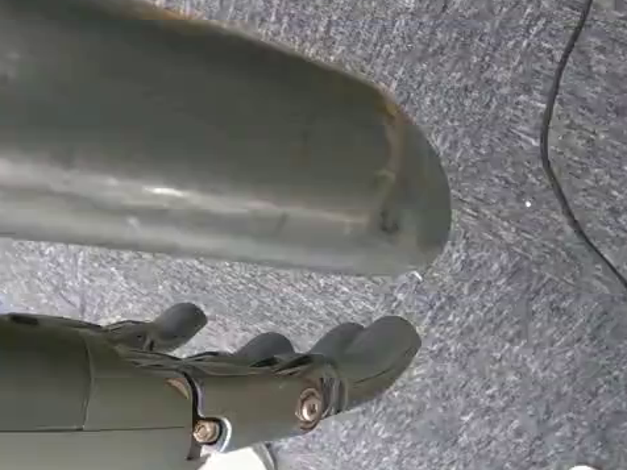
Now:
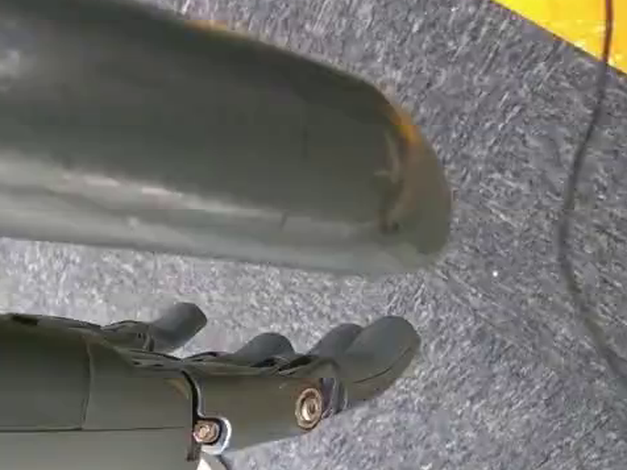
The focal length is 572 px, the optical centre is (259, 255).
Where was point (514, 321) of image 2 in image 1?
[551, 253]
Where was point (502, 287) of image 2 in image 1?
[536, 218]
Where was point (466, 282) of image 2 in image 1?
[498, 216]
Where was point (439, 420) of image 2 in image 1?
[478, 366]
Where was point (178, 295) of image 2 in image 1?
[199, 263]
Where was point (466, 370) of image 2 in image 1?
[504, 310]
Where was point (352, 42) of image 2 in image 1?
out of view
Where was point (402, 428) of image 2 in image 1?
[439, 379]
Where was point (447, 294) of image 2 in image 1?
[478, 231]
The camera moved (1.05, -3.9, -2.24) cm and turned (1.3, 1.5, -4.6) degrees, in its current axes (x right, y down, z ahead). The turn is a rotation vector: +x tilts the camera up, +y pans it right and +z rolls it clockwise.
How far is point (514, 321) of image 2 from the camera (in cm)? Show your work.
Same point in image 1: (551, 253)
Lens distortion: small
With the camera's turn undone = (551, 253) rotated by (-1.3, -1.5, 4.6) degrees = (531, 288)
Shift in y = 288 - 321 = -33 px
Pixels from centre = 288 - 255 = 33 px
Depth = (focal length × move down - pixels from centre × move ahead) / shift = (572 × (-3.9) - 33 × (-2.24)) / (-33) = (-2230.8 - (-73.92)) / (-33) = -2156.88 / (-33) = 65.4 cm
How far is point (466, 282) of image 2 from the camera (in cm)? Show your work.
Same point in image 1: (498, 216)
Lens distortion: small
With the camera's turn undone = (498, 216) rotated by (-1.3, -1.5, 4.6) degrees = (482, 248)
Shift in y = 248 - 282 = -34 px
Pixels from centre = 248 - 255 = -7 px
Depth = (focal length × move down - pixels from centre × move ahead) / shift = (572 × (-3.9) - (-7) × (-2.24)) / (-34) = (-2230.8 - 15.68) / (-34) = -2246.48 / (-34) = 66.1 cm
